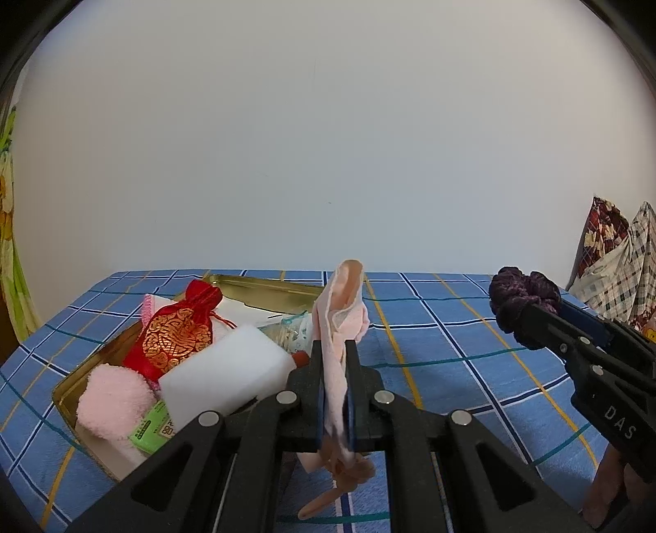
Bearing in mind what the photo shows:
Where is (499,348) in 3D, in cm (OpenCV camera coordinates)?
(24.3, 9.5, 29.6)

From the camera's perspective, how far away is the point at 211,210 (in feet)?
1.62

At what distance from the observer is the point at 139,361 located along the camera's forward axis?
0.565 feet

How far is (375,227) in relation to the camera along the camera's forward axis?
0.51 metres

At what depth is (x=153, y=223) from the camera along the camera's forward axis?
1.635 ft

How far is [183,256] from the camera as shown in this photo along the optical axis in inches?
21.19

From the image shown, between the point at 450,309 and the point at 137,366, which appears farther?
the point at 450,309

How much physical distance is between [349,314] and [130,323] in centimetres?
41.7

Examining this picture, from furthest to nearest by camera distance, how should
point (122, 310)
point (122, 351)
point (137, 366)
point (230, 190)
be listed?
point (230, 190), point (122, 310), point (122, 351), point (137, 366)

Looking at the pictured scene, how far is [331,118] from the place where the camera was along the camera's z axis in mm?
418

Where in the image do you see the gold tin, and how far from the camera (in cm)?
(263, 287), 38.4 cm

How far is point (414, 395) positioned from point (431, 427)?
18.7cm

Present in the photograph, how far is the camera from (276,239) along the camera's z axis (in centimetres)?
52.4

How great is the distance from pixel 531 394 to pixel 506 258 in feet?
1.43

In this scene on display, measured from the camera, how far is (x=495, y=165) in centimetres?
44.0

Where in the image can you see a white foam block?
(222, 373)

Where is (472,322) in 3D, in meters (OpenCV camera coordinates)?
(0.230, 0.065, 0.361)

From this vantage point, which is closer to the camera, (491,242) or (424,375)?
(424,375)

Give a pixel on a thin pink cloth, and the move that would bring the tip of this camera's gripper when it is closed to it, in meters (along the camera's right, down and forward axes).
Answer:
[342, 316], offset (0.007, -0.017, 0.006)

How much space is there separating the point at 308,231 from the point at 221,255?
0.690 feet

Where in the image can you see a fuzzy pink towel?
(113, 398)
